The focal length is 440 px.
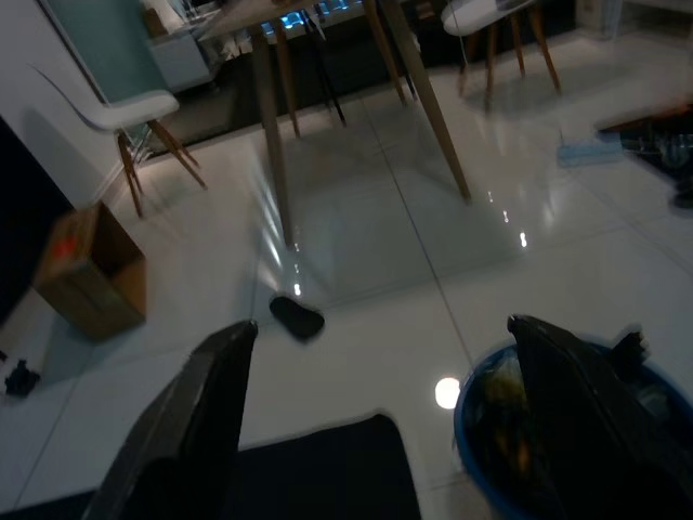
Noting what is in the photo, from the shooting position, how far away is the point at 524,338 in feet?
0.325

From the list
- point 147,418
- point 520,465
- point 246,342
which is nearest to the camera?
point 147,418

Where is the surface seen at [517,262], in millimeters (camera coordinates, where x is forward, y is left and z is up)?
(1102, -427, -12)

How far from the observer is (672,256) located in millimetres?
995

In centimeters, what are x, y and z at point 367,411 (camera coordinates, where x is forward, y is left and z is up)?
(90.1, -3.9, -31.7)

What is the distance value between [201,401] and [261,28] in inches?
48.41

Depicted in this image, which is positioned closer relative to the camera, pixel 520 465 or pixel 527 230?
pixel 520 465

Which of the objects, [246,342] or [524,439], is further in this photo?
[524,439]

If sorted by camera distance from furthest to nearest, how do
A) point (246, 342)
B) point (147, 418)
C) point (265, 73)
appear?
point (265, 73) > point (246, 342) > point (147, 418)

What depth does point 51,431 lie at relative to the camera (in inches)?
42.69

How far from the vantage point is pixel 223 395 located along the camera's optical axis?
0.274 ft

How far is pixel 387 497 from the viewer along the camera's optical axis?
77.1cm

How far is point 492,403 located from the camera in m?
0.604

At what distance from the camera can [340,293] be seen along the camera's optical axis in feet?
3.851

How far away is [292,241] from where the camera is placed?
1390 millimetres

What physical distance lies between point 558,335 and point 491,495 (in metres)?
0.497

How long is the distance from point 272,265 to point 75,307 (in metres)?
0.552

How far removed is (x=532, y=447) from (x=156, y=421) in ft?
1.907

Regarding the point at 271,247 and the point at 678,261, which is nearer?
the point at 678,261

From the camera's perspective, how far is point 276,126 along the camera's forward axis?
123.4 centimetres

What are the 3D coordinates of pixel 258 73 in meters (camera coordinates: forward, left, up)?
(1.162, 0.243, 0.496)

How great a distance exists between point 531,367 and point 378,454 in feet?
2.669

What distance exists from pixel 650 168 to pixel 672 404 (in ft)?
3.126
